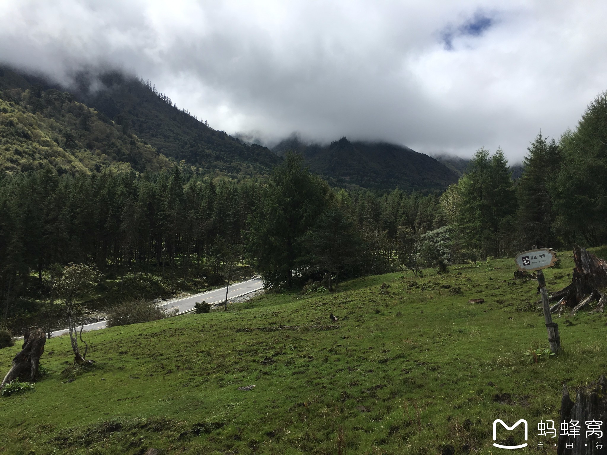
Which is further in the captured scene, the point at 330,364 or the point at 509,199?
the point at 509,199

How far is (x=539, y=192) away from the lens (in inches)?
1687

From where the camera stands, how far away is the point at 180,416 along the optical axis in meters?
11.3

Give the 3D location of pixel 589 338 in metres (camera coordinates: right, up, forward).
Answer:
(11.15, -4.32, 12.32)

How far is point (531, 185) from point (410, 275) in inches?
918

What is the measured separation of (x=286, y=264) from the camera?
1710 inches

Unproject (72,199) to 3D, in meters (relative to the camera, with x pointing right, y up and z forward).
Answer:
(-45.92, 5.57, 62.84)

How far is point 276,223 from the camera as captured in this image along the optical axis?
43.7 meters

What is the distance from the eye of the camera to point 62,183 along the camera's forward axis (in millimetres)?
70562

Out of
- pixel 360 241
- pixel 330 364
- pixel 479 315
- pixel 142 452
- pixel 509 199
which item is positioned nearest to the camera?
pixel 142 452

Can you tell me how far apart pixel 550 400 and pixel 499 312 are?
36.3 ft

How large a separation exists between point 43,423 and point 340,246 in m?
28.3

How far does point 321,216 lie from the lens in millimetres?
41000

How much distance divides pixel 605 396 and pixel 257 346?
1676 centimetres

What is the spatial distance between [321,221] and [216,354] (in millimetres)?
25004

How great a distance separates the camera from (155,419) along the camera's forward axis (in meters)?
11.3

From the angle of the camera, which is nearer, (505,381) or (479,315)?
(505,381)

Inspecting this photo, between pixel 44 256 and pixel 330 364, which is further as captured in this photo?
pixel 44 256

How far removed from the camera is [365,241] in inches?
1826

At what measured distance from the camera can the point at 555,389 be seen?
922 centimetres

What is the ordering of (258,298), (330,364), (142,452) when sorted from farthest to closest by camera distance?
(258,298)
(330,364)
(142,452)

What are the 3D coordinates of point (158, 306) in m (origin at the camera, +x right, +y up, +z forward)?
(-23.05, -12.48, 50.06)

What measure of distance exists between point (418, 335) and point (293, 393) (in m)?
8.18
